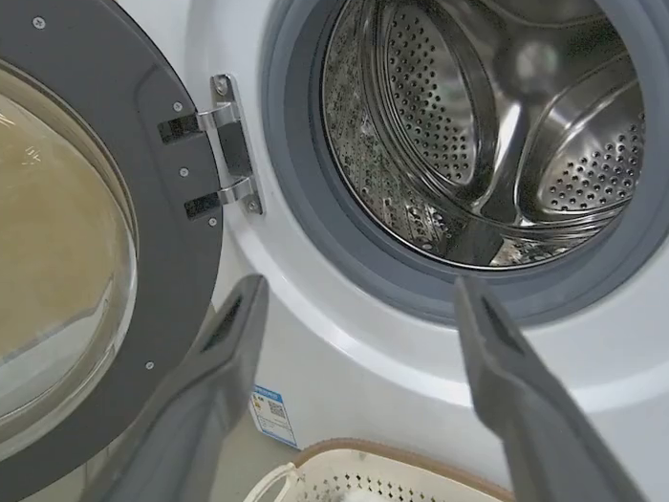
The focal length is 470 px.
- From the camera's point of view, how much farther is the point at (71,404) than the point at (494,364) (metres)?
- about 0.316 metres
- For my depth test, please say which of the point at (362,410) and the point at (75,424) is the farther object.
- the point at (362,410)
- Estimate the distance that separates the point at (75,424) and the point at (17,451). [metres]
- about 0.046 metres
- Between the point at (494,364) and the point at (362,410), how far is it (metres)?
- about 0.490 metres
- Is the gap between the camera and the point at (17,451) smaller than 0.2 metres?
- no
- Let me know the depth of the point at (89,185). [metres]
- about 0.373 metres
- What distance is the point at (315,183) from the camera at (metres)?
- about 0.483 metres
